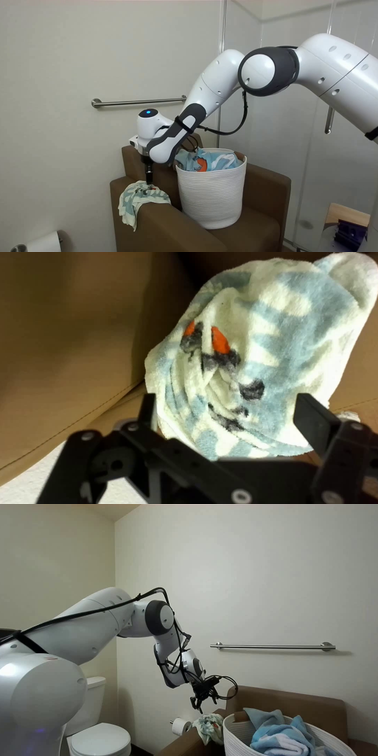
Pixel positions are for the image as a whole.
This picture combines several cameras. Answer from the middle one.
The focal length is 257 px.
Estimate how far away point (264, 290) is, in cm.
20.7
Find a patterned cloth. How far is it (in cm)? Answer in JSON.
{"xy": [261, 360], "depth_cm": 22.4}
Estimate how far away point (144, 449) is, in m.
0.098
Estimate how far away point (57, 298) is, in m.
0.248
